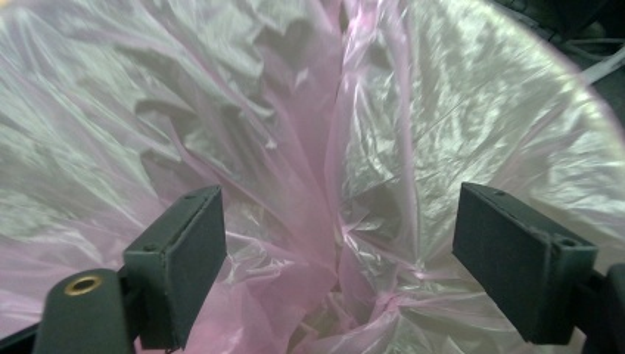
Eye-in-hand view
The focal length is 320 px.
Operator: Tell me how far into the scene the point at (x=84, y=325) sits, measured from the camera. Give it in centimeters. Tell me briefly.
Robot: The distance from the camera to the point at (x=84, y=325) is 4.9 centimeters.
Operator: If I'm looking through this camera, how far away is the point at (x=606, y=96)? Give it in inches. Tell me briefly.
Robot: The point at (x=606, y=96) is at a depth of 54.2 inches.
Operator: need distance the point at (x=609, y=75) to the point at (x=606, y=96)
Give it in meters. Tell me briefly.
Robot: As the crow flies, the point at (x=609, y=75) to the point at (x=606, y=96) is 0.139 meters.
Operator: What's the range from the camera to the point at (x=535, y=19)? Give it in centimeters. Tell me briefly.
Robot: From where the picture was taken, the point at (x=535, y=19) is about 155.6 centimeters away.
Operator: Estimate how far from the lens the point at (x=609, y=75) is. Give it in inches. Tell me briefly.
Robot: The z-distance from the camera to the point at (x=609, y=75) is 56.5 inches.
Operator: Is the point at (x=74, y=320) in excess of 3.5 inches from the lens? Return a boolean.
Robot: false
